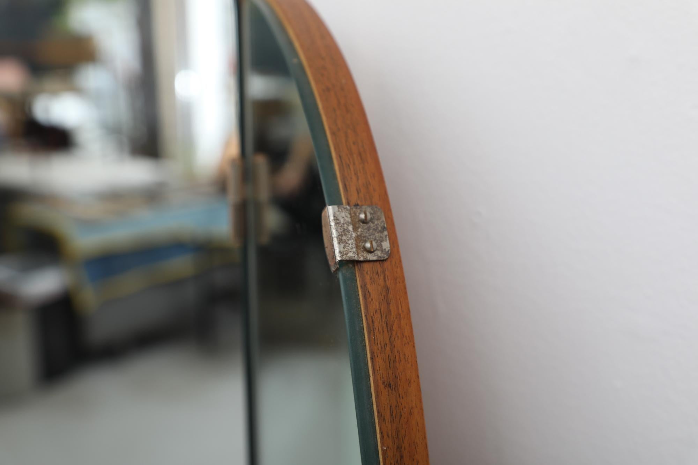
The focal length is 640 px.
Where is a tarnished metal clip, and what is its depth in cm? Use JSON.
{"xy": [354, 234], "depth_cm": 20.5}
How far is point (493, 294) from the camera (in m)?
0.253
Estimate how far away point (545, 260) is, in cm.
24.0
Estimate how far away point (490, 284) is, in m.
0.253
